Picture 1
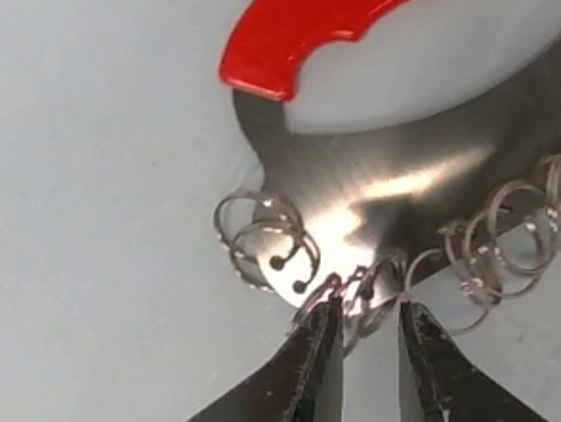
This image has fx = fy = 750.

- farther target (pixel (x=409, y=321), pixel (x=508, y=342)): pixel (x=508, y=342)
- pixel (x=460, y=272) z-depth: 188 mm
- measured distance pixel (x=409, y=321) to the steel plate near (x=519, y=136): 76 mm
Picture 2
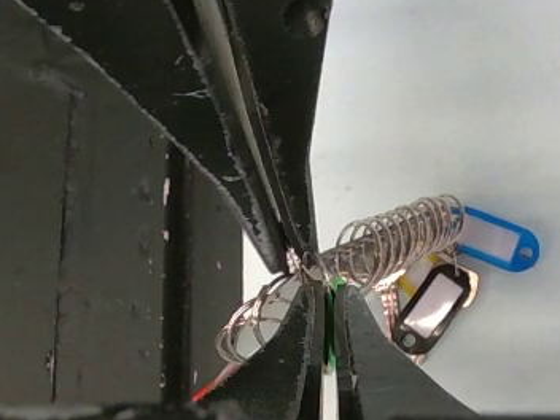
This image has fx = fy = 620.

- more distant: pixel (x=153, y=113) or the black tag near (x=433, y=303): the black tag near (x=433, y=303)
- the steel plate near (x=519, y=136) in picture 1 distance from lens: 184 mm
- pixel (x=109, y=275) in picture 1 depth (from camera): 210 mm
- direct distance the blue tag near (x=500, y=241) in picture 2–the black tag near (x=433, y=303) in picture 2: 45 mm
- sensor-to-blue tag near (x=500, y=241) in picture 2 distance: 298 mm
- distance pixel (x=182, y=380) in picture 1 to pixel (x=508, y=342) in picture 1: 88 mm
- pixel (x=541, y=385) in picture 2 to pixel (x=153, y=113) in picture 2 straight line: 239 mm
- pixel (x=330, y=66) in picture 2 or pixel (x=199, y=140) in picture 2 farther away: pixel (x=330, y=66) in picture 2
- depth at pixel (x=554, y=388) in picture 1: 184 mm
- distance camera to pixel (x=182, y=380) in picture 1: 207 mm
